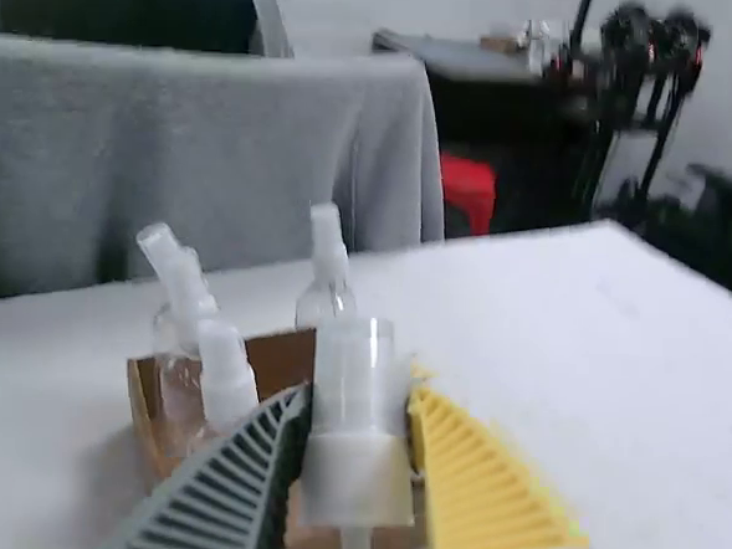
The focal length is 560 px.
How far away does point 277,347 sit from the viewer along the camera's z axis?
16.47 inches

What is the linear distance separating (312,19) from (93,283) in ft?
6.423

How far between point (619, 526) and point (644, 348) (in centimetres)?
19.8

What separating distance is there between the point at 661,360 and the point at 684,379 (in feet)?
0.079

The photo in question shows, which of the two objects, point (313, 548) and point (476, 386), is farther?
point (476, 386)

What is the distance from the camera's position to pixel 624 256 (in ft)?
2.077

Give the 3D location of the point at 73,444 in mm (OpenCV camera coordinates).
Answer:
(-186, 108, 360)

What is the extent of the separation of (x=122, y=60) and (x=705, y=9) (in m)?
2.402

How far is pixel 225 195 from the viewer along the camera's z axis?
0.554 m

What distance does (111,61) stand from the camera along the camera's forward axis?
453mm

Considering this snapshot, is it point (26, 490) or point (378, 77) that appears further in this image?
point (378, 77)

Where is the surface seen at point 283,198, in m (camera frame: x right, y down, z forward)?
(-0.085, -0.079, 0.585)

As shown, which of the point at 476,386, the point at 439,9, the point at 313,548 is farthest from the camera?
the point at 439,9

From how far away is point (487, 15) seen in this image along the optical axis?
7.850 feet

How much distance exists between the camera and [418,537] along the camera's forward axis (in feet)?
1.035

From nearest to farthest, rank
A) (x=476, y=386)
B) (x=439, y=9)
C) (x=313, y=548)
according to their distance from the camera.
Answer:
1. (x=313, y=548)
2. (x=476, y=386)
3. (x=439, y=9)

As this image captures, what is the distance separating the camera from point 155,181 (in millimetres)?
519

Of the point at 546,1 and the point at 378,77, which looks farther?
the point at 546,1

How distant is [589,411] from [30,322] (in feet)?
1.470

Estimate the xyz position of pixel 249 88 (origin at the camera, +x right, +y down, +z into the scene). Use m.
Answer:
(-0.106, -0.168, 0.513)

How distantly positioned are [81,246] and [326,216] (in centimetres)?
30.4

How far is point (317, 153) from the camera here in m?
0.586

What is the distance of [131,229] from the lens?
0.535 m
